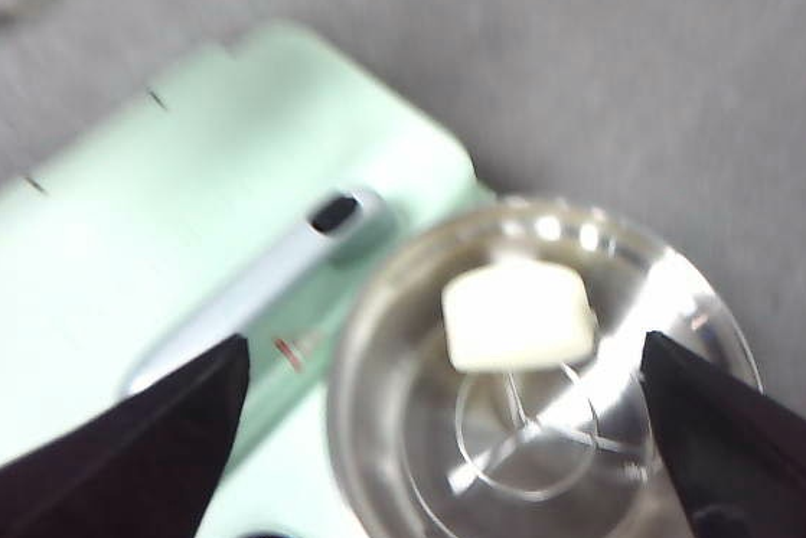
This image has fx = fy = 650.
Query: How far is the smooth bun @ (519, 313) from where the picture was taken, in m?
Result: Depth: 0.258 metres.
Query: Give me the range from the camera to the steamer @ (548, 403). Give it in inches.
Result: Maybe 11.0 inches.
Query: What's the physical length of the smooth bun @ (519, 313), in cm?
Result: I'd put the smooth bun @ (519, 313) at 6.1 centimetres.
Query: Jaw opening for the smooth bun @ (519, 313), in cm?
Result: 4.3 centimetres wide.
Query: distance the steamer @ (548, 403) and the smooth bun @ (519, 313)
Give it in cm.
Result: Close to 5.0 centimetres.
